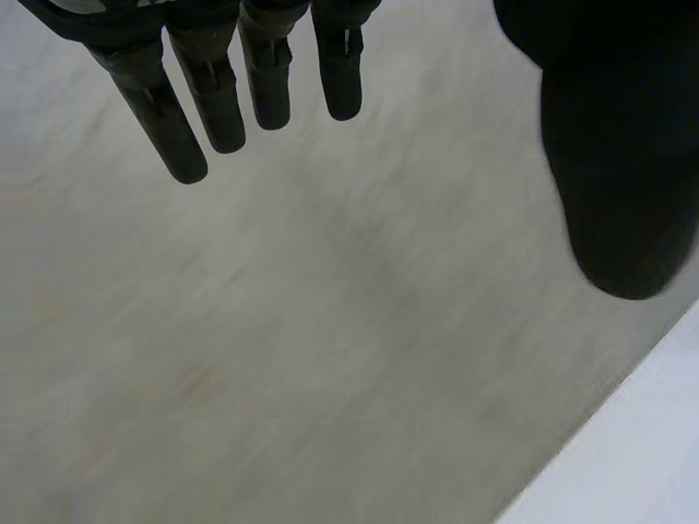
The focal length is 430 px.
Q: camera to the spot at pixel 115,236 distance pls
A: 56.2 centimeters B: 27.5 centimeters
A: A: 56.2 centimeters
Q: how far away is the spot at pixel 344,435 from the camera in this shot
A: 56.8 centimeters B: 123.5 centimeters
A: A: 56.8 centimeters
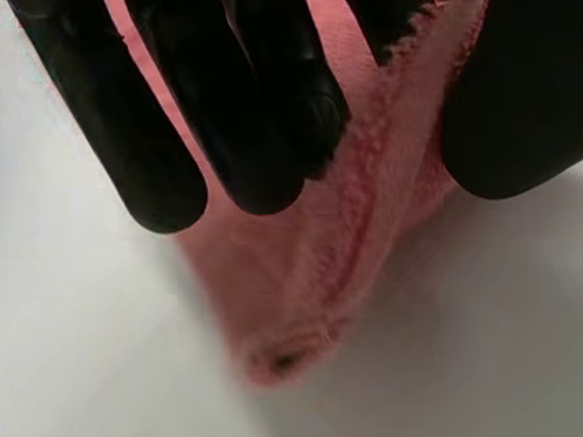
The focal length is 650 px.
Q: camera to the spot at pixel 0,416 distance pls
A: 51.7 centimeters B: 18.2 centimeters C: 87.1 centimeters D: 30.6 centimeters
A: B: 18.2 centimeters
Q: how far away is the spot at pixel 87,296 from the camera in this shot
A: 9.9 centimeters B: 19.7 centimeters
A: B: 19.7 centimeters
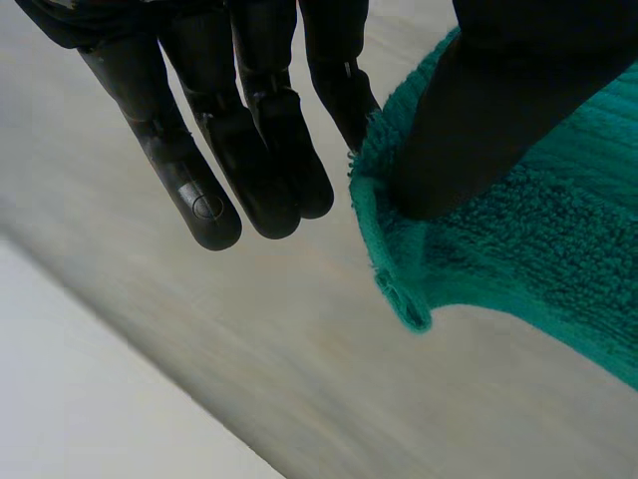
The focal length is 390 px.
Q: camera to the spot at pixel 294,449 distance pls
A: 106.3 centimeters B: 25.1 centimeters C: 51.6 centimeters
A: C: 51.6 centimeters
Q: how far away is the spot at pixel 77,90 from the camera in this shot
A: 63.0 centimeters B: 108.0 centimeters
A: A: 63.0 centimeters
